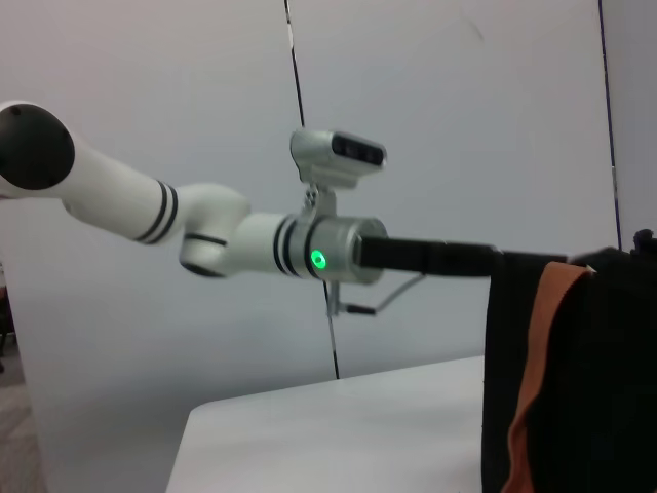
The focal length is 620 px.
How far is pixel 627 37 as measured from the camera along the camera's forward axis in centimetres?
80.9

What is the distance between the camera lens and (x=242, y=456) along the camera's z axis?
24.50 inches

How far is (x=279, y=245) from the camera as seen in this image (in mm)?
537

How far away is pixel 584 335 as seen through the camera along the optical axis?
33.0cm

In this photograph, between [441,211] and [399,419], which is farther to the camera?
[441,211]

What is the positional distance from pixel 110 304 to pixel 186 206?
0.31 metres

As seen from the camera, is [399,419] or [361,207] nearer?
[399,419]

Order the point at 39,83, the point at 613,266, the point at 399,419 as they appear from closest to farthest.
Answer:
the point at 613,266 < the point at 399,419 < the point at 39,83

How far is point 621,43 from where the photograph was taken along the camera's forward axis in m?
0.82

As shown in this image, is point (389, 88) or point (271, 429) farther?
point (389, 88)

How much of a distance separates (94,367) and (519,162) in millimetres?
625

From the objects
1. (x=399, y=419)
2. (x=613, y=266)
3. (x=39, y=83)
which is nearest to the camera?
(x=613, y=266)

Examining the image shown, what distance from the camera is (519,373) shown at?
0.36 m

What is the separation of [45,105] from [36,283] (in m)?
0.22

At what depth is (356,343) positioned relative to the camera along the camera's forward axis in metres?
0.84

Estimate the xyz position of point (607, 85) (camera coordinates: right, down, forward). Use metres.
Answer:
(0.369, -0.221, 0.853)

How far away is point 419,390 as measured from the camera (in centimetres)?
74.1

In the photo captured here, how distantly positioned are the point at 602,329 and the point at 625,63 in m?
0.62

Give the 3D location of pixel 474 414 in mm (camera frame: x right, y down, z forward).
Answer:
(146, 175, 655)

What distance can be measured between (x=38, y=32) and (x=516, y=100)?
0.61 meters

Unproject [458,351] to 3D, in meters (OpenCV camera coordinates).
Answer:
(0.171, 0.144, 0.865)

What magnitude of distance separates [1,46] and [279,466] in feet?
1.94

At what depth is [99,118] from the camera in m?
0.78
